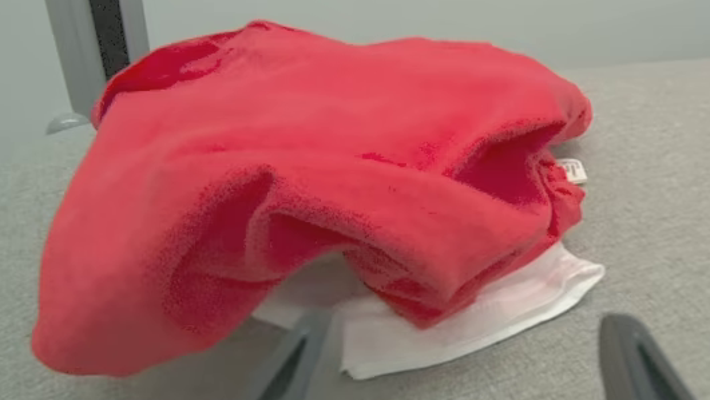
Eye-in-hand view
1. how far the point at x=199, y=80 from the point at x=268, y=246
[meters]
roughly 0.127 meters
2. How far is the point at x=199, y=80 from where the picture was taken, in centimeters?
roughly 25.5 centimeters
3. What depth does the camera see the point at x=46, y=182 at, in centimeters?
roughly 33.5 centimeters
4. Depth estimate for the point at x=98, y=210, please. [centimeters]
roughly 17.5 centimeters
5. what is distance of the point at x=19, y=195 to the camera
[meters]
roughly 0.329 meters
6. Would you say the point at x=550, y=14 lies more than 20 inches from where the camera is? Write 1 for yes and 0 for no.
1
